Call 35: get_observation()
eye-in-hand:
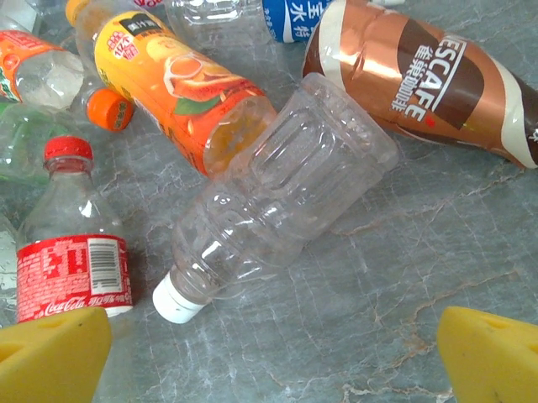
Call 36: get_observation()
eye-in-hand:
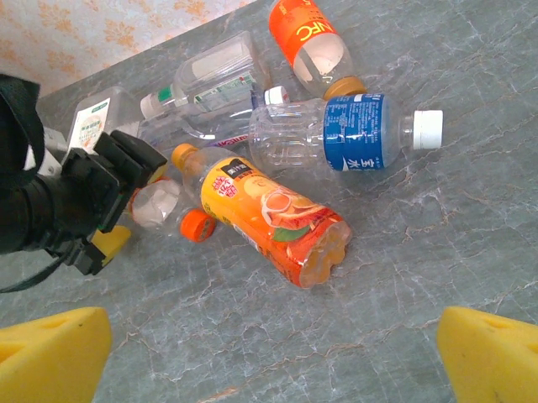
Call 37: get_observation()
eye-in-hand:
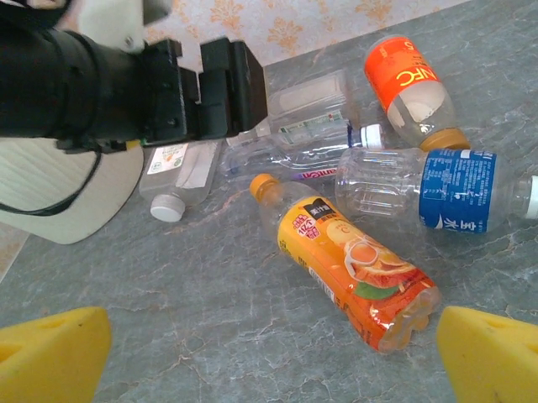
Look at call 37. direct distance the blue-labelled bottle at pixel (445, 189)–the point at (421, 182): 1.8 cm.
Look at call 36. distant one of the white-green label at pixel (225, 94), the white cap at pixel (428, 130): The white-green label.
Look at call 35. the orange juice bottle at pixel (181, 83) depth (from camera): 19.2 cm.
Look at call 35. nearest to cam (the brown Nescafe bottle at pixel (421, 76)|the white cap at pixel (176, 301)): The brown Nescafe bottle.
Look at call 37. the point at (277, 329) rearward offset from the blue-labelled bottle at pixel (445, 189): 6.2 cm.
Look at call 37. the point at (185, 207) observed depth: 44.7 cm.
